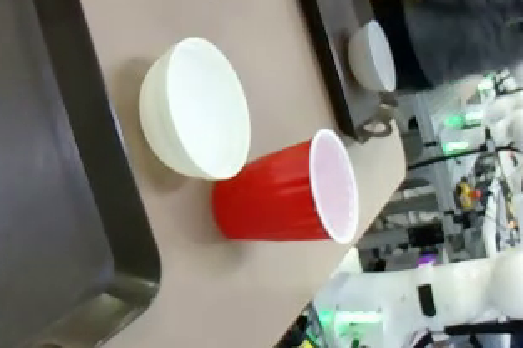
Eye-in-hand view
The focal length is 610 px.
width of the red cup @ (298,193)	77 millimeters
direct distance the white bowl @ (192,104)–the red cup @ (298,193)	108 millimeters
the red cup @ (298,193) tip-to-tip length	129 millimeters
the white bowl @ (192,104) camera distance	464 millimeters
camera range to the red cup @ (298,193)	477 millimeters
